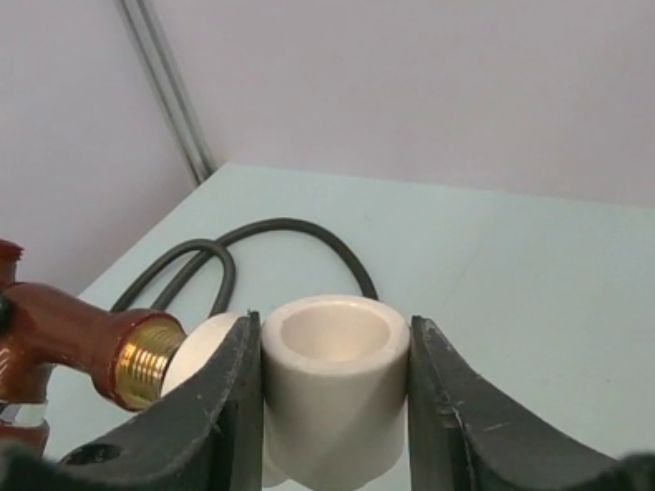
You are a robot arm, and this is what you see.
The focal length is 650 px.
depth from camera for point (x=204, y=269)
0.747 m.
How far away does point (x=652, y=156) sit from the point where this was shot?
0.609 m.
Can you tell how far point (x=536, y=213) is from the camera?
0.680 m.
